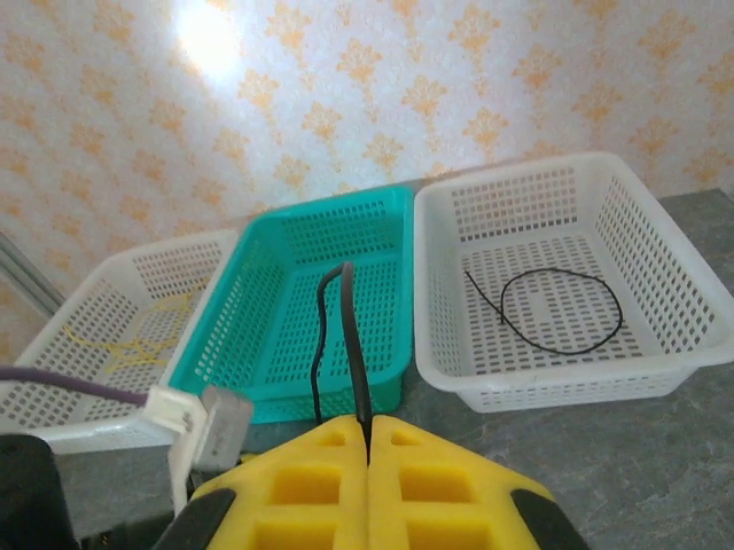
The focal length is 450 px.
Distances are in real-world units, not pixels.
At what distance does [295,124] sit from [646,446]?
1.814ft

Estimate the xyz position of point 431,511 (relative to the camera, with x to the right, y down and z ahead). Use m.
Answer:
(0.008, 0.032, 0.060)

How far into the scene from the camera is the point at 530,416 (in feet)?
1.465

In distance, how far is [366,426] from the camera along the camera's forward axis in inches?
3.37

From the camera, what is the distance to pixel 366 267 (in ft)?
2.292

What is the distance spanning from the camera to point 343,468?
0.232 feet

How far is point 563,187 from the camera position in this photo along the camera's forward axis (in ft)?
1.986

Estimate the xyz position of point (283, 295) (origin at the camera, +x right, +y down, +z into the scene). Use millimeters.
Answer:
(-137, 37, 699)

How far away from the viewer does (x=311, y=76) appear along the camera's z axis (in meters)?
0.581

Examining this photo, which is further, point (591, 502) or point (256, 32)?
point (256, 32)

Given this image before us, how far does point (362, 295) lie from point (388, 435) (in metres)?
0.572

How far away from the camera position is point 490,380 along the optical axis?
0.366 m

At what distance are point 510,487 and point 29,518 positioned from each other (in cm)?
21.4

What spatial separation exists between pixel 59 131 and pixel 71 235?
20.3 centimetres

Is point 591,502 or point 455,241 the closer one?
point 591,502

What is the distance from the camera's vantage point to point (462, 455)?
0.243 feet
